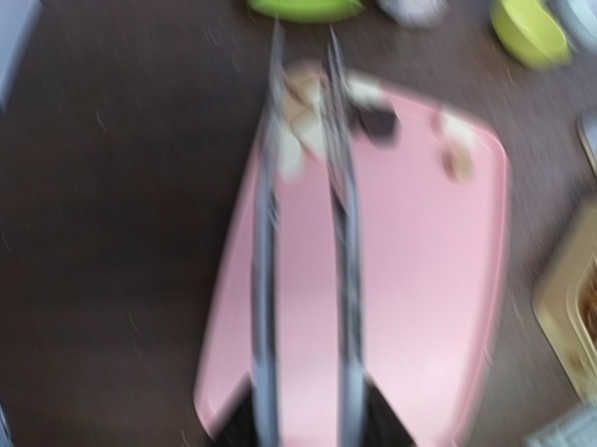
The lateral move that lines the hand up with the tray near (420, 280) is 8.7 cm right.
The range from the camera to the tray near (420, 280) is 23.4 cm.
